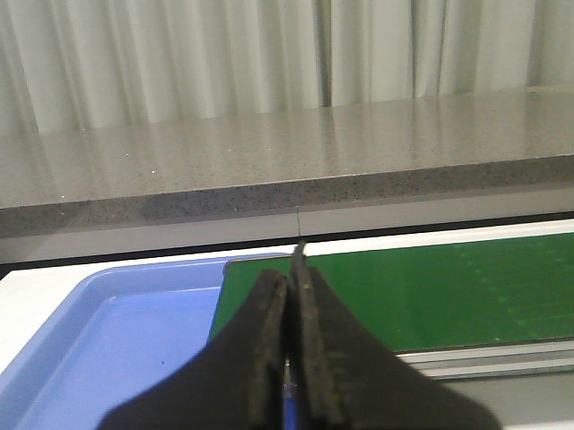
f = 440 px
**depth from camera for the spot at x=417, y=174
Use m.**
I'd say 0.593 m.

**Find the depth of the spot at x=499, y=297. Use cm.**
34.4 cm from the camera.

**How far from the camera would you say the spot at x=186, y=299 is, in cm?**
51.1 cm from the camera.

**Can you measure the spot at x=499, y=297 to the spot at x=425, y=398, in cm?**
Close to 31.9 cm.

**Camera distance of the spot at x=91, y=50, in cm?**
Depth: 114.7 cm.

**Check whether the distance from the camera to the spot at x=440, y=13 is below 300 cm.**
Yep.

